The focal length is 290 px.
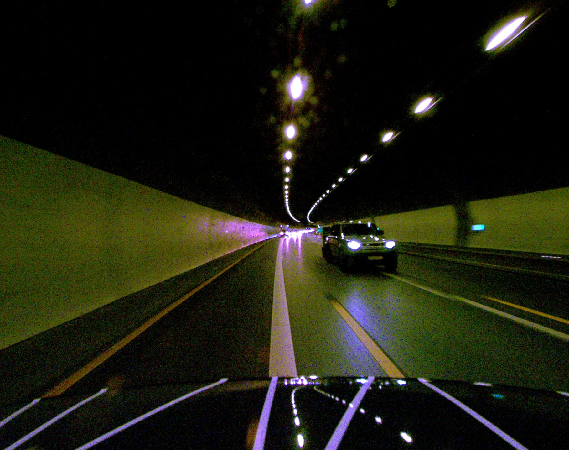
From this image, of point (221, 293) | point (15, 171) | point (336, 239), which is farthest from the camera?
point (336, 239)

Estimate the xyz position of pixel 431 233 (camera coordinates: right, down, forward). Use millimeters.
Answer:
(12325, 733, 24478)

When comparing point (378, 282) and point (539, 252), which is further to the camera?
point (539, 252)

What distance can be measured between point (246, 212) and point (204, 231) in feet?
46.9

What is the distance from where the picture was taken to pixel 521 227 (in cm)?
1545

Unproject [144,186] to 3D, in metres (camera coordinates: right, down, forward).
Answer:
(-4.03, -1.08, 8.10)

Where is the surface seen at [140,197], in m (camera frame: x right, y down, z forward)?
(-4.13, -0.77, 8.05)

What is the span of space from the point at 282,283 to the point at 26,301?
6217mm

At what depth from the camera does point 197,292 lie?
8.05m

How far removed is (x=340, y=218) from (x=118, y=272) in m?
59.6

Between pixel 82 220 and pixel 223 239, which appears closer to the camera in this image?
pixel 82 220

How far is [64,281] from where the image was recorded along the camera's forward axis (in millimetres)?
5241

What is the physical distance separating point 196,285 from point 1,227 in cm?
525

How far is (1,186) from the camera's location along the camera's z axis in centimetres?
402

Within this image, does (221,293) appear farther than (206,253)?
No

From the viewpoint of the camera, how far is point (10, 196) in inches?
165

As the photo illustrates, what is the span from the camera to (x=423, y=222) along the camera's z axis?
1019 inches

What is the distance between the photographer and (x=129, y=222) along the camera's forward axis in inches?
302

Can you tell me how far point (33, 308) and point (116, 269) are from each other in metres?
2.57

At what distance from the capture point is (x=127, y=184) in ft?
23.7

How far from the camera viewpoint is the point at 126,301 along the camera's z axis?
22.8 feet

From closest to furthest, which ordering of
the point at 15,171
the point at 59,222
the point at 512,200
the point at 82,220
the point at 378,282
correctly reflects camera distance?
the point at 15,171 → the point at 59,222 → the point at 82,220 → the point at 378,282 → the point at 512,200

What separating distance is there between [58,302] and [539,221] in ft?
62.8
